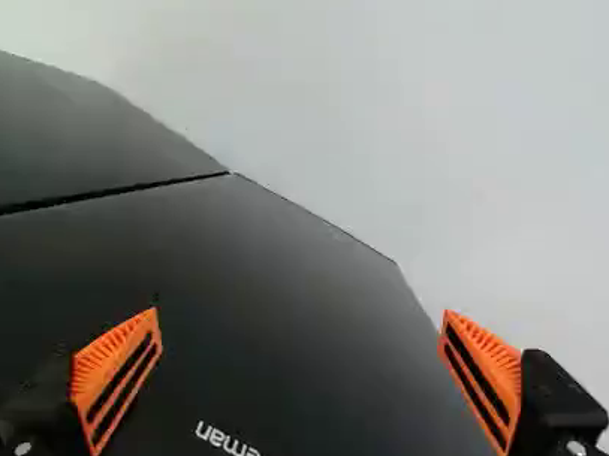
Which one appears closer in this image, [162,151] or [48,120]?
[48,120]

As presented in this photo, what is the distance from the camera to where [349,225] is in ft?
2.92

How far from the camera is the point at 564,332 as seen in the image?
0.90m

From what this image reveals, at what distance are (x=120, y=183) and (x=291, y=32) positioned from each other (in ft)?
1.96

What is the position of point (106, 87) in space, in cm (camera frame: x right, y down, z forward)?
(-48.1, -34.2, 86.9)

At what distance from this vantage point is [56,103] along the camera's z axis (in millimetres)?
530

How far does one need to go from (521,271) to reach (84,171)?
925 mm

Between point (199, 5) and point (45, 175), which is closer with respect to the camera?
point (45, 175)

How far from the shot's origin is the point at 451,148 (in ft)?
2.75

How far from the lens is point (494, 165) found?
2.749ft

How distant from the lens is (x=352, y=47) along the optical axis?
0.81 meters

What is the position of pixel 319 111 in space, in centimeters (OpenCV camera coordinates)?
(3.4, -27.1, 84.5)

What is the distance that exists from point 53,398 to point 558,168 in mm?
993

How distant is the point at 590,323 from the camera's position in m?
0.89

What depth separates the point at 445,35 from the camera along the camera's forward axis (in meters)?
0.80

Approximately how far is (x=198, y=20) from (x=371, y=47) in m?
0.40

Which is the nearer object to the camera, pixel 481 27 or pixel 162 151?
pixel 162 151

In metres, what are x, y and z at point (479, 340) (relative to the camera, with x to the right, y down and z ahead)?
(0.072, 0.047, 0.148)

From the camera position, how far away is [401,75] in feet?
2.69

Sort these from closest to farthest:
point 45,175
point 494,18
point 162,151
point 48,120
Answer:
point 45,175 → point 48,120 → point 162,151 → point 494,18

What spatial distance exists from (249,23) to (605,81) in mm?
791

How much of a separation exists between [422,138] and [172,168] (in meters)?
0.56

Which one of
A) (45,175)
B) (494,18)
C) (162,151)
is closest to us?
(45,175)
